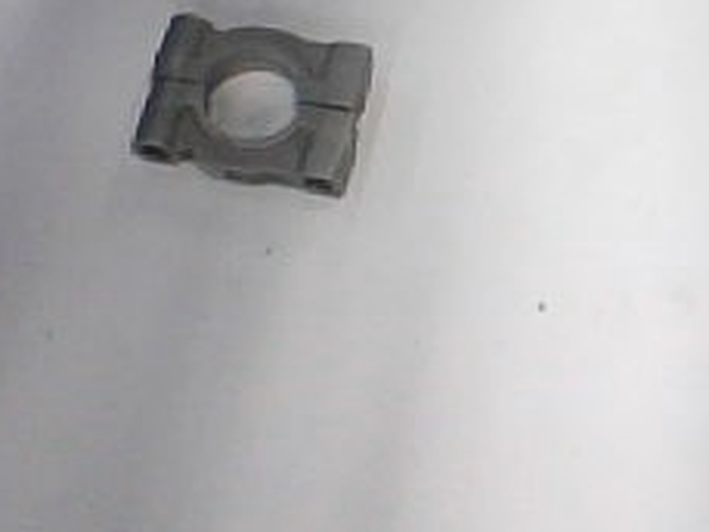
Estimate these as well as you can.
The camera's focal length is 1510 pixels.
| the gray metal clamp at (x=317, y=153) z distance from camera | 35.9 cm |
